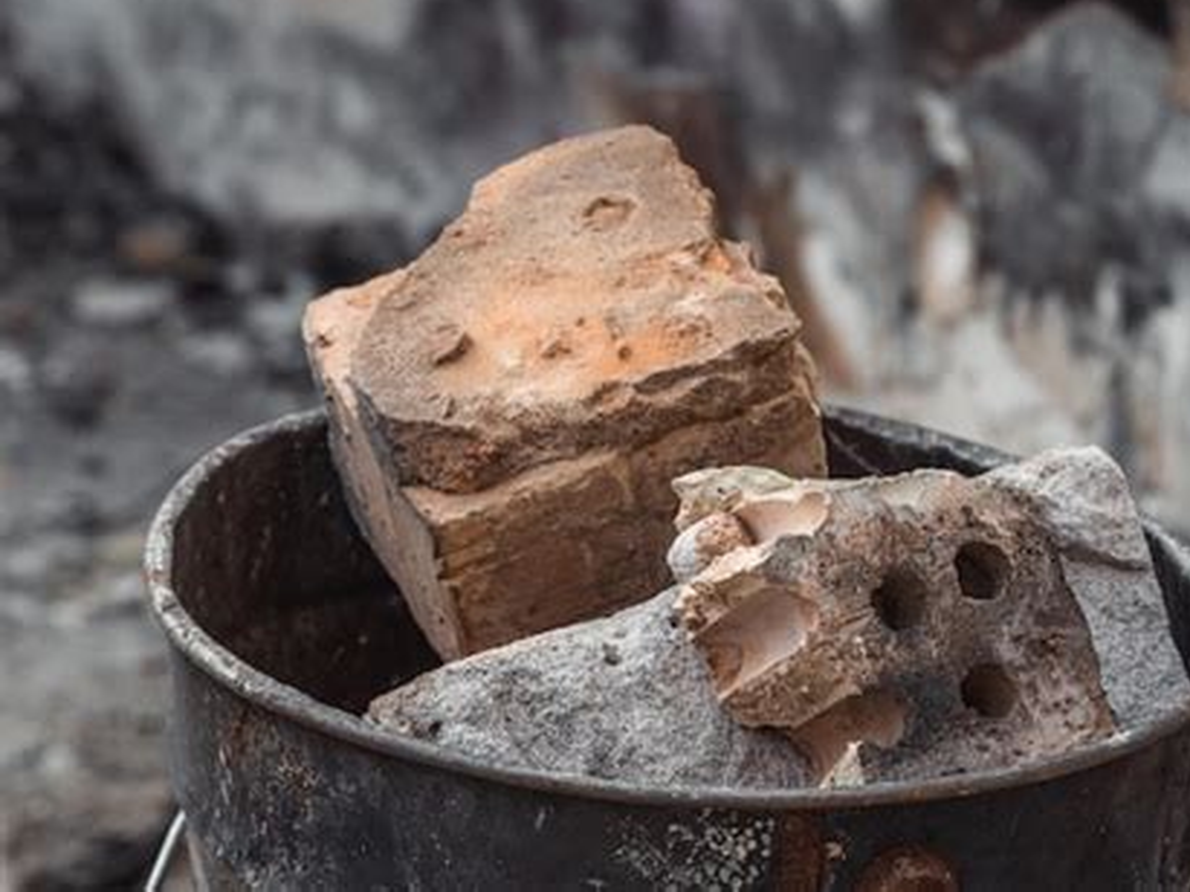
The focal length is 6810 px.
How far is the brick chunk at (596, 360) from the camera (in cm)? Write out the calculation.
Edges: (359, 529), (773, 276)
Real span ~ 11.3 cm
Span in pixels = sqrt((773 - 359)**2 + (529 - 276)**2) = 485 px
Distance from the camera = focal length * real span / span in pixels = 6810 * 11.3 / 485 = 158.7 cm
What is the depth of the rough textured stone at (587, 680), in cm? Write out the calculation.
Edges: (375, 724), (771, 733)
Real span ~ 8.8 cm
Span in pixels = sqrt((771 - 375)**2 + (733 - 724)**2) = 396 px
Distance from the camera = focal length * real span / span in pixels = 6810 * 8.8 / 396 = 151.3 cm
